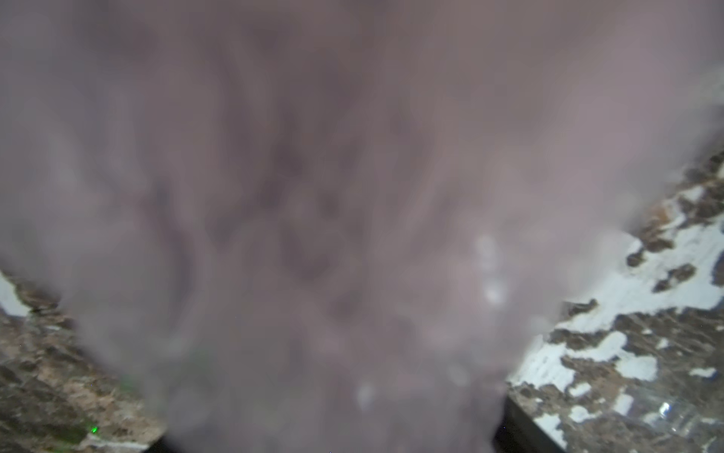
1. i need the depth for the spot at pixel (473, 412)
9 cm.
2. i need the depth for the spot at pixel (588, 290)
10 cm.
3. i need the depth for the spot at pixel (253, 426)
8 cm.
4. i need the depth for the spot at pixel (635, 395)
12 cm.
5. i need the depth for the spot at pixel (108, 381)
11 cm.
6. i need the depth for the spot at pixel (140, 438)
12 cm.
